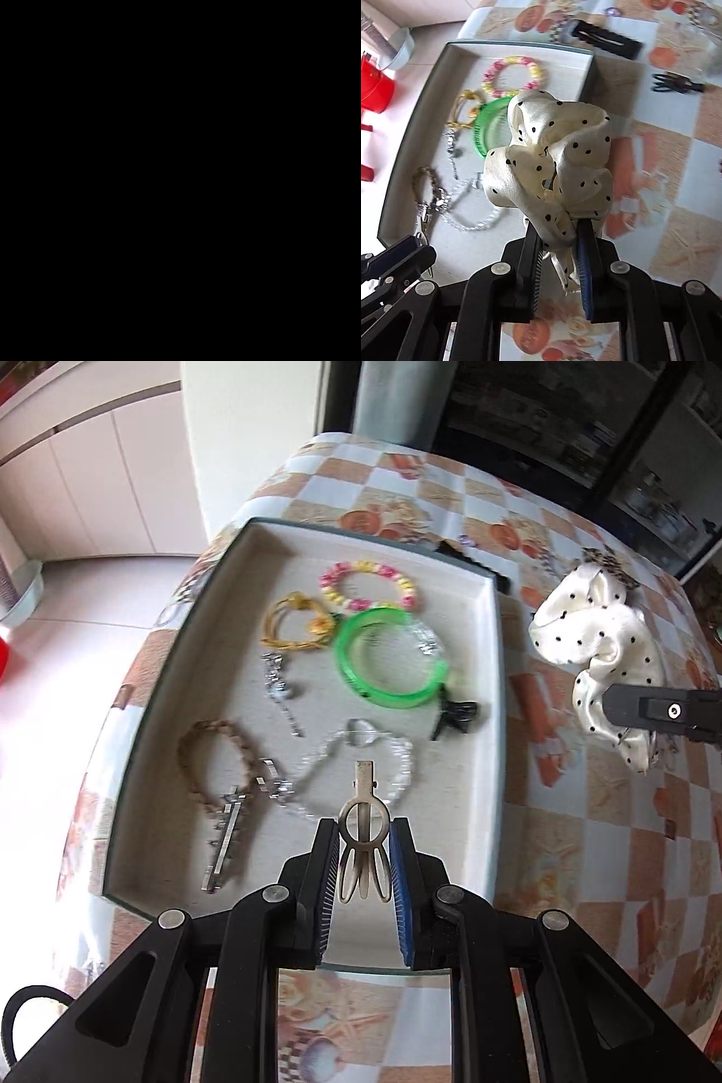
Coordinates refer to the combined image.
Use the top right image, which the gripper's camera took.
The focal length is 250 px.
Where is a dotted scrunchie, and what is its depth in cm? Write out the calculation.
Location: (552, 161)
Opposite edges: (484, 159), (609, 209)
Apparent size = sqrt((609 - 484)^2 + (209 - 159)^2) = 135 px
Physical size ≈ 6.1 cm
Distance from the camera = focal length * physical size / apparent size = 250 * 6.1 / 135 = 11.3 cm
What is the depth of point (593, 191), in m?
0.108
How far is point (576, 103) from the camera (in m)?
0.112
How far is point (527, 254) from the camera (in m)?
0.086
